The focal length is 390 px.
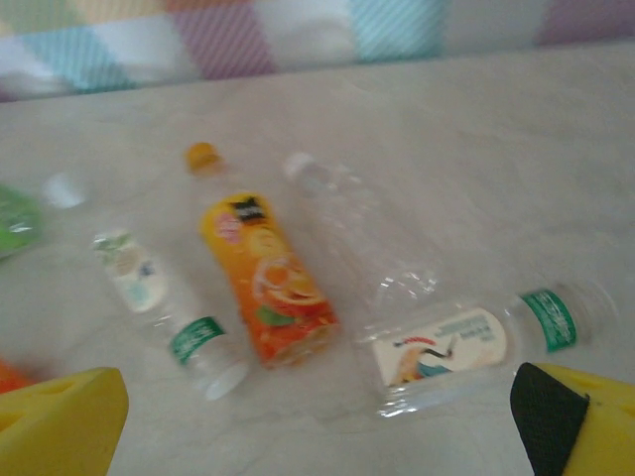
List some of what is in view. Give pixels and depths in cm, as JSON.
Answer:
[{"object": "orange juice bottle", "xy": [268, 273], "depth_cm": 27.0}, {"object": "bird-label bottle", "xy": [446, 352], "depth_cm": 23.1}]

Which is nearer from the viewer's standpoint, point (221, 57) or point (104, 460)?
point (104, 460)

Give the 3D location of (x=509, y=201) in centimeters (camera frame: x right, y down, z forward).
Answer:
(16.2, -3.1, 31.9)

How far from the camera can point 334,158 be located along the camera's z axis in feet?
1.199

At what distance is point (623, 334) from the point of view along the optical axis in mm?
268

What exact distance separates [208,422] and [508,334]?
8.83 inches

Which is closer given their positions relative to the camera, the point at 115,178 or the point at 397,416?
the point at 397,416

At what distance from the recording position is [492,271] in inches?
11.85

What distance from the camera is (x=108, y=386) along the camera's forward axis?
87 mm

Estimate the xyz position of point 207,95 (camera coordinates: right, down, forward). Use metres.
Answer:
(-0.116, -0.159, 0.428)

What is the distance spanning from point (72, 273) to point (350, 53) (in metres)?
0.354

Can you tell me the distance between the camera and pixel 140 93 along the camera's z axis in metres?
0.450

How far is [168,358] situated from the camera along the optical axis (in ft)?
1.061

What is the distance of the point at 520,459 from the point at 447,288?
121mm

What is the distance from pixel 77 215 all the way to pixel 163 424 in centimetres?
23.2

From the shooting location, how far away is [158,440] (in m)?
0.300

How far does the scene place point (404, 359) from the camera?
233 millimetres

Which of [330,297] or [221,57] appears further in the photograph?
[221,57]
